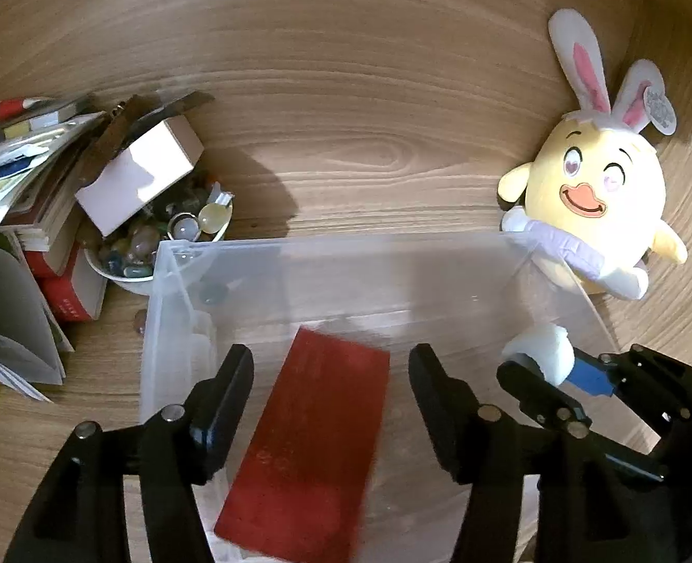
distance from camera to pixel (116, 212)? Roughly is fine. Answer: 0.15 metres.
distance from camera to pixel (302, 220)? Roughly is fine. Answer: 0.29 metres.
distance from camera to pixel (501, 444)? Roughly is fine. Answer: 0.06 metres.
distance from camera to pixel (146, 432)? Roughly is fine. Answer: 0.06 metres.
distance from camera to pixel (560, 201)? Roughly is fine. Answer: 0.24 metres.
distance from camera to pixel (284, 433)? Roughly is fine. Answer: 0.13 metres.
